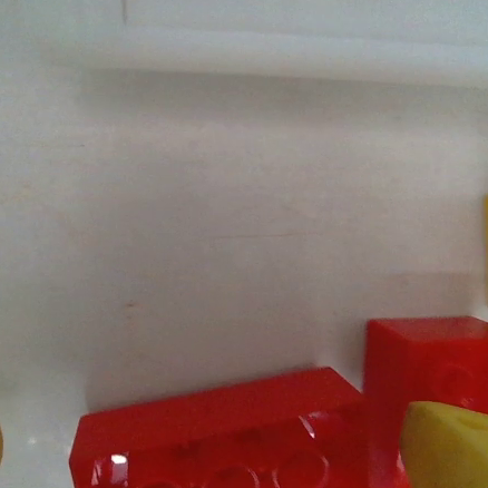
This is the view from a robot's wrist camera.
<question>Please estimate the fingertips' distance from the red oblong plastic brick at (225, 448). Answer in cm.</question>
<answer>It measures 0.7 cm.</answer>
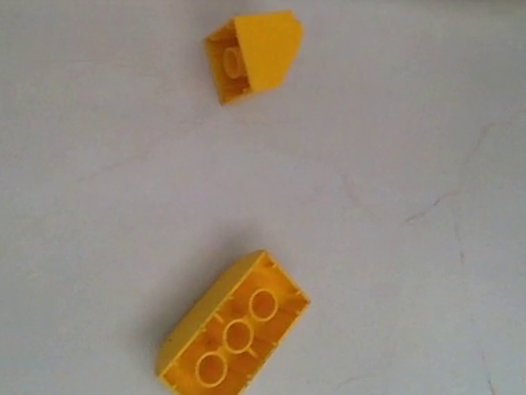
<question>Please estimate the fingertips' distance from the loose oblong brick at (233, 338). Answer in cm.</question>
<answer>It measures 13.1 cm.</answer>
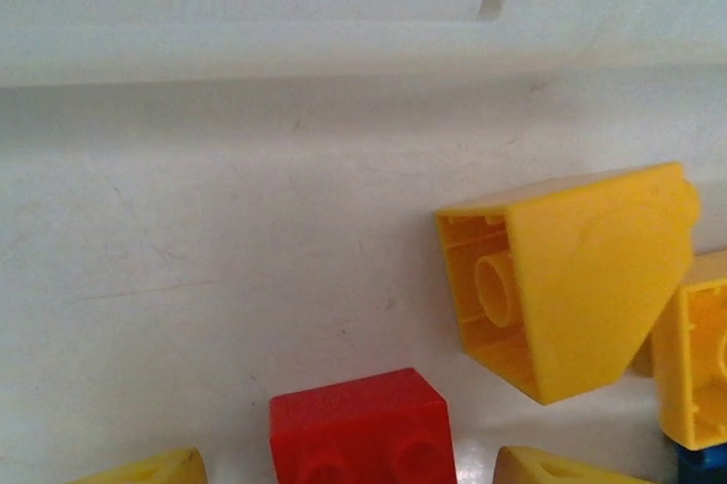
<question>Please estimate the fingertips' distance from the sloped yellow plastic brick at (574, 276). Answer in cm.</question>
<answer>It measures 5.5 cm.</answer>
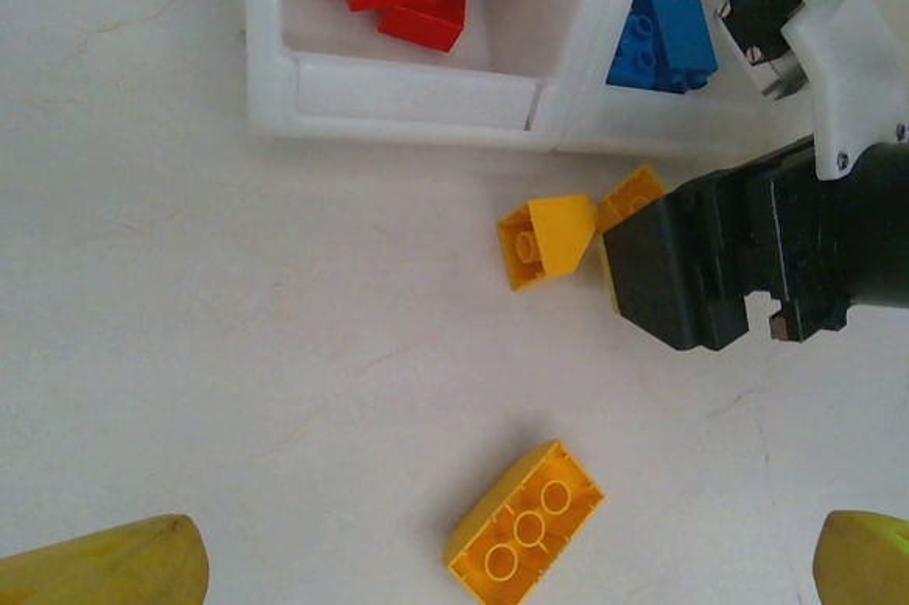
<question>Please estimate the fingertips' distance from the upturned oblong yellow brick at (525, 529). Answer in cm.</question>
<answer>It measures 14.7 cm.</answer>
